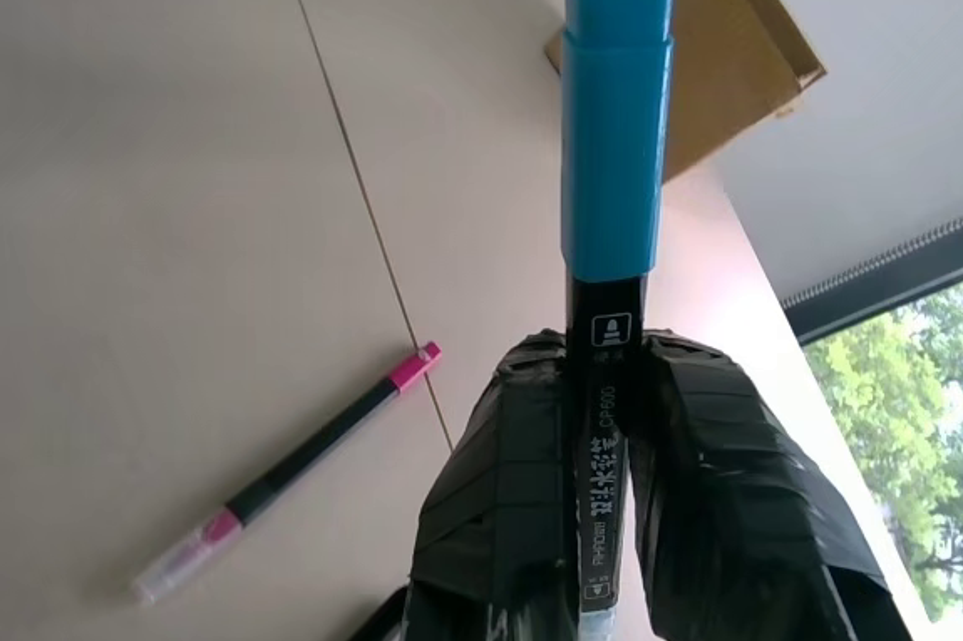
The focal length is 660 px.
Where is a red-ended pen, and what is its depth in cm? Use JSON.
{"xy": [225, 526], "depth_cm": 21.8}
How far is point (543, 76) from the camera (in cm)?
48.7
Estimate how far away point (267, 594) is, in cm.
21.9
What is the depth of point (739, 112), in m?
0.432
